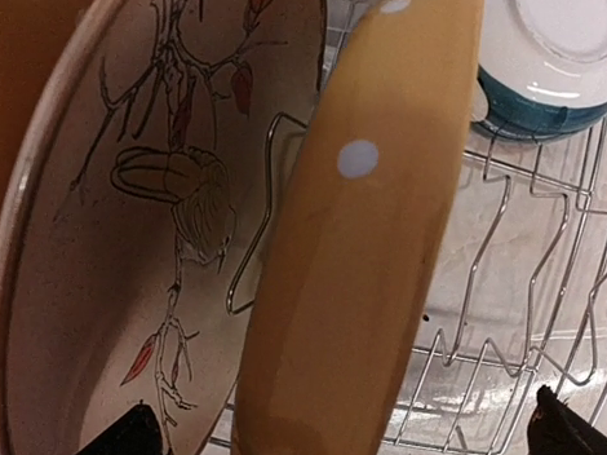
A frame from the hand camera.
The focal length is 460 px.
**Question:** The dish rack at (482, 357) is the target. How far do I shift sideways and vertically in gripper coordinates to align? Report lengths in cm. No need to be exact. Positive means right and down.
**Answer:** (+9, +12)

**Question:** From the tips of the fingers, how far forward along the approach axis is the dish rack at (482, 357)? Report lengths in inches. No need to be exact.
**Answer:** 5

